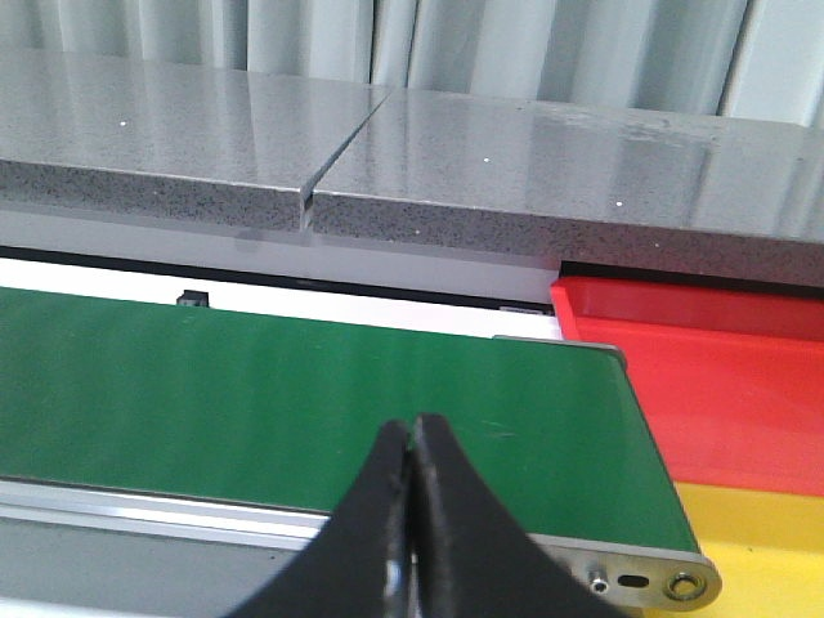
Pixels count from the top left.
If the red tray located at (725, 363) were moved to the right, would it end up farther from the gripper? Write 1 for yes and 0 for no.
1
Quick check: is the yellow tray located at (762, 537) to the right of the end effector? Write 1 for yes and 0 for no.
1
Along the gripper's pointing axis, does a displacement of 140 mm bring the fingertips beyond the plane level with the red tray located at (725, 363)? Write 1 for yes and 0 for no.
0
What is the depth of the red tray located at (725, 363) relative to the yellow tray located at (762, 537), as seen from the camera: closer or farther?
farther
